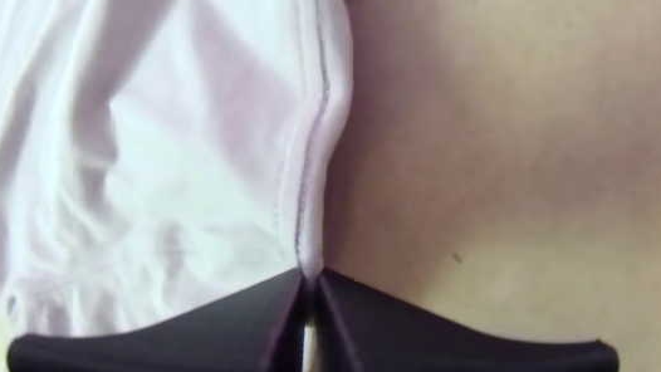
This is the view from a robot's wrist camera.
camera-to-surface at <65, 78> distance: 17.0 cm
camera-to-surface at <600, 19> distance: 10.9 cm
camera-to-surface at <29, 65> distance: 18.8 cm
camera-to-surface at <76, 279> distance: 17.6 cm
